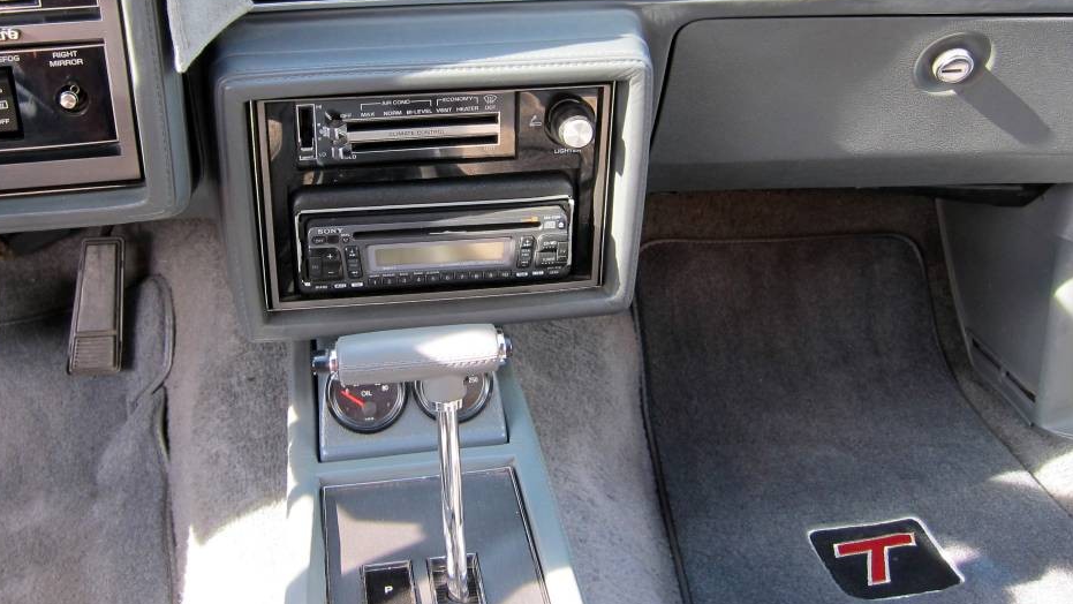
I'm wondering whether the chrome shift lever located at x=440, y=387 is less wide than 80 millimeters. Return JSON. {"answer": false}
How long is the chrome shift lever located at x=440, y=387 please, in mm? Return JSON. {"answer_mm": 173}
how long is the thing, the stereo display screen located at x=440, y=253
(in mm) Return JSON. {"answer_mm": 94}
